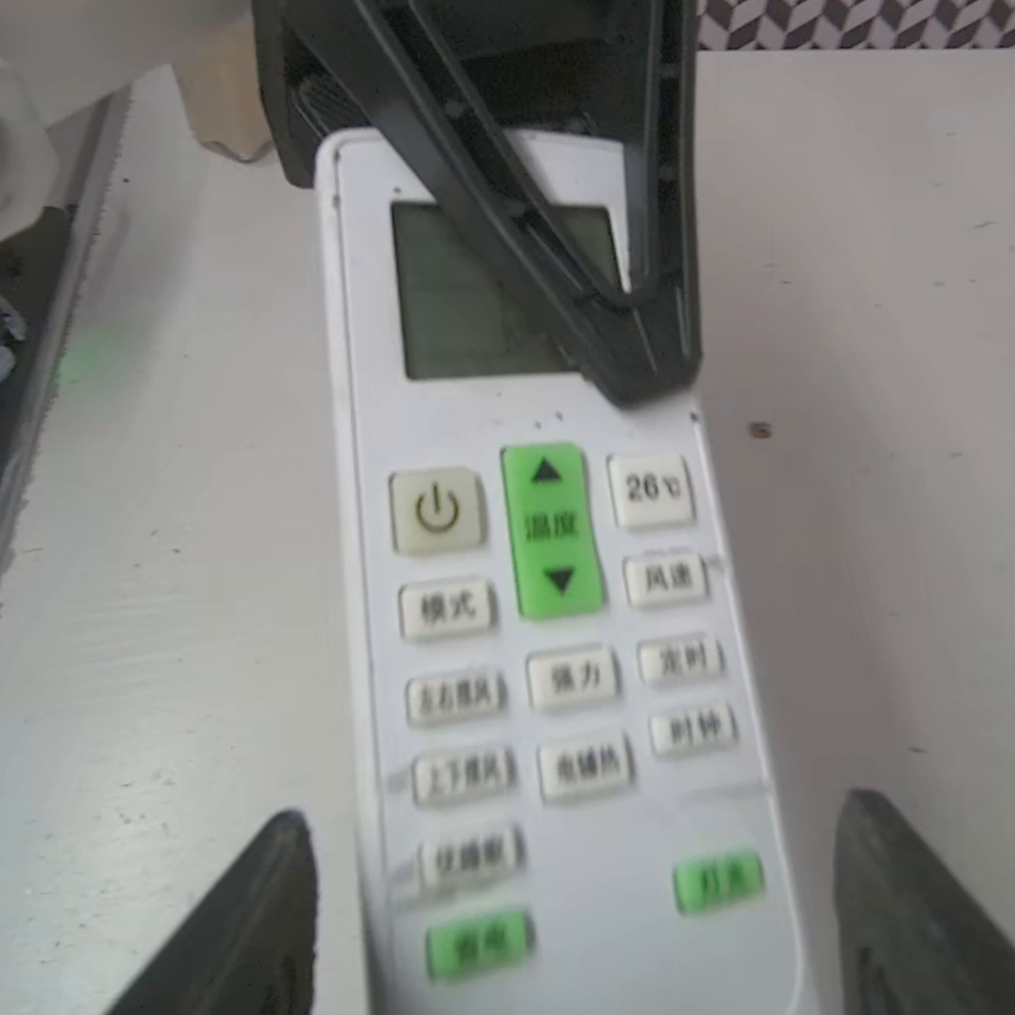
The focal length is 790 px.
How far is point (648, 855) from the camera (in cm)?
10.1
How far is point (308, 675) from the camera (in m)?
0.299
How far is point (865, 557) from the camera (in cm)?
34.8
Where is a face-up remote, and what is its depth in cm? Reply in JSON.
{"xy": [581, 929], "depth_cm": 9.6}
